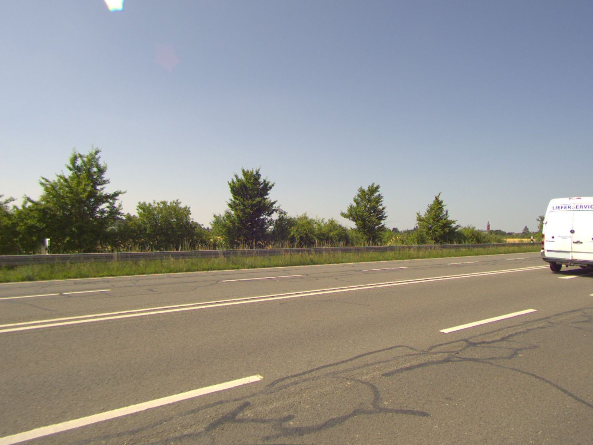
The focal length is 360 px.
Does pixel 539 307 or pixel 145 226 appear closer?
pixel 539 307

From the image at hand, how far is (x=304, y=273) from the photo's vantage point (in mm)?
11970

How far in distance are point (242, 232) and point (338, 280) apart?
12856 millimetres

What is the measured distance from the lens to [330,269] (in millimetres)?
13562

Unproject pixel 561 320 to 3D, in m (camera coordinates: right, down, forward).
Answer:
(4.33, 1.54, 6.14)

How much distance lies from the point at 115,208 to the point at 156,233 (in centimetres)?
250

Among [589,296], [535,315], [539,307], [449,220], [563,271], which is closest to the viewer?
[535,315]

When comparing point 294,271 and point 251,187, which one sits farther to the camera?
point 251,187

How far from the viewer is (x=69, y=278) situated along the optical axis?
11.0m

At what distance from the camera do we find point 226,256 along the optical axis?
52.8ft

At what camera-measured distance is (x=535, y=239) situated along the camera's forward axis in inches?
515

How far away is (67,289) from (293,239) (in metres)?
14.9

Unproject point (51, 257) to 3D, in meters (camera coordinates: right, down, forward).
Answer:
(-8.31, 1.15, 12.05)

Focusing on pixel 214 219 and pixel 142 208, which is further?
pixel 214 219

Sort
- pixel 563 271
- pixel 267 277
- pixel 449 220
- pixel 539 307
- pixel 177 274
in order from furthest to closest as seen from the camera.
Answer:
1. pixel 449 220
2. pixel 563 271
3. pixel 177 274
4. pixel 267 277
5. pixel 539 307

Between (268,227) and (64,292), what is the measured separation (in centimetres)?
1602

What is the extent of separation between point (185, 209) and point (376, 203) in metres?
15.5

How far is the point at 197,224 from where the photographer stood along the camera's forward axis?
21.4m

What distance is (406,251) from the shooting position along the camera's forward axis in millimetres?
22871

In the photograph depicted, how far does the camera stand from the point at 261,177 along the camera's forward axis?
22790mm

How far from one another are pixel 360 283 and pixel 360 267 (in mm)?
4837

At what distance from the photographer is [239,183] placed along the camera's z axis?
2232cm

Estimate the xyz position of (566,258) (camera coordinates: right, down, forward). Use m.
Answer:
(8.84, 1.14, 12.34)
